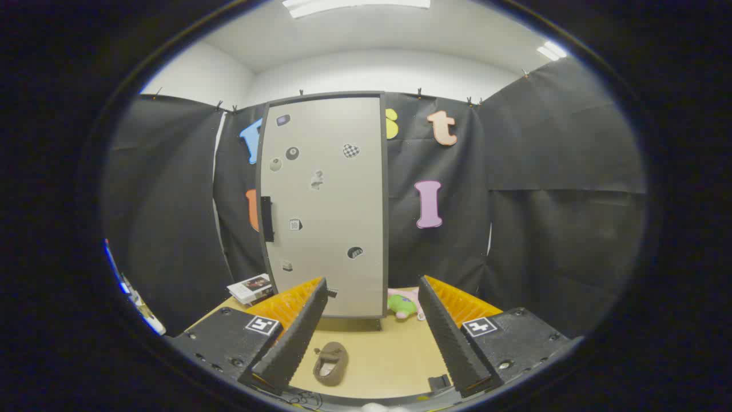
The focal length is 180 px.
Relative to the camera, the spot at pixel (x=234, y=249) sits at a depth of 101.7 cm.
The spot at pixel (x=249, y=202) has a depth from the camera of 103.7 cm.
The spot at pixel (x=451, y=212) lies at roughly 106.1 cm from the camera.
